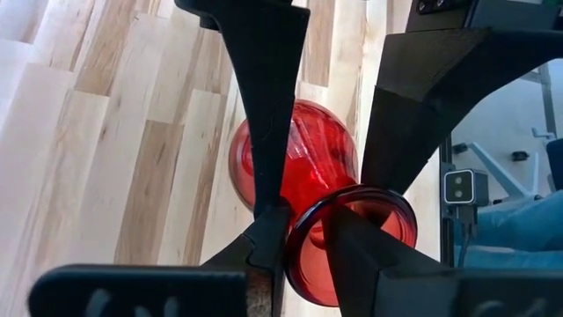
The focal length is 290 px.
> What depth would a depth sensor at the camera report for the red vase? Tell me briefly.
About 11.7 centimeters.
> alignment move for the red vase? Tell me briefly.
0.6 centimeters right and 1.6 centimeters up should do it.
